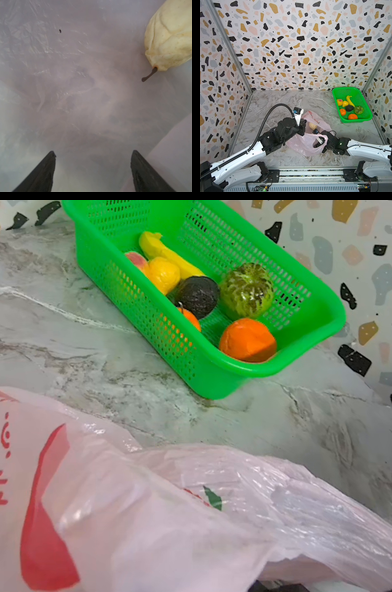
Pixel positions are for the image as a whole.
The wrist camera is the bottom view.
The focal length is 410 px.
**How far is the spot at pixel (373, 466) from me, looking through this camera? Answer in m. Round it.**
I'd estimate 0.57 metres.

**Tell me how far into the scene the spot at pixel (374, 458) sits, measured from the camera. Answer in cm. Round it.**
Close to 58 centimetres.

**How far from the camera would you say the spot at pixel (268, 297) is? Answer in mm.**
Roughly 596 millimetres.

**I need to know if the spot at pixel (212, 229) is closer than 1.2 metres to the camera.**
yes

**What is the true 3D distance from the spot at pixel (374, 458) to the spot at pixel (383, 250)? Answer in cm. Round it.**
Roughly 30 centimetres.

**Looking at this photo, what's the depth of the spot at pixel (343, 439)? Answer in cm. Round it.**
Estimated at 58 centimetres.

